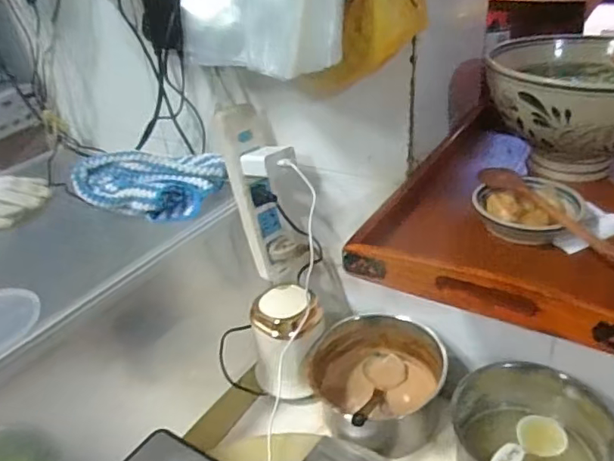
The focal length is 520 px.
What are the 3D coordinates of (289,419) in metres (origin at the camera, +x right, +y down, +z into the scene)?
(-0.025, 0.266, 0.739)

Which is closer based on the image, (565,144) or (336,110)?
(565,144)

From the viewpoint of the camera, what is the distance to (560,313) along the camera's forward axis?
406 mm

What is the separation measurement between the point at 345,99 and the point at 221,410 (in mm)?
468

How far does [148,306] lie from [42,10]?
504 millimetres

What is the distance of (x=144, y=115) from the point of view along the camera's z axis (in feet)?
2.971

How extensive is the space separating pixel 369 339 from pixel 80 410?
43.9cm

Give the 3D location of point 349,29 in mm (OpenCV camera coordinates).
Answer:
(42, -200, 515)

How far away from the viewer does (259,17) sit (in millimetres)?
546

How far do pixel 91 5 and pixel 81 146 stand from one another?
0.849 feet

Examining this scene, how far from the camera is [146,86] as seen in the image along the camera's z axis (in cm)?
87.1

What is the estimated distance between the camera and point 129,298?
0.864 m

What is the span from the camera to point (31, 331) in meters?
0.520

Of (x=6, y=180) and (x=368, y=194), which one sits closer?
(x=368, y=194)

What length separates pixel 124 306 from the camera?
87.0 centimetres

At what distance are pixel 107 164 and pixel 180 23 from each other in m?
0.227

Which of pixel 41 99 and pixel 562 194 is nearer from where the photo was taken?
pixel 562 194

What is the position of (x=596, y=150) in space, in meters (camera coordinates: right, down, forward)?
(0.312, -0.086, 0.555)

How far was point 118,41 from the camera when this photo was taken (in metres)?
0.837

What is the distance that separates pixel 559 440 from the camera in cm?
63.6

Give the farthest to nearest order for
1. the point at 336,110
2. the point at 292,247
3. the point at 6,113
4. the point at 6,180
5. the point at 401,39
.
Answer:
the point at 6,113 → the point at 6,180 → the point at 292,247 → the point at 336,110 → the point at 401,39

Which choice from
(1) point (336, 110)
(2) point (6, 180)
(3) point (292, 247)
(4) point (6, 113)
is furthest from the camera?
(4) point (6, 113)

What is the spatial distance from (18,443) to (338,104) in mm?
679
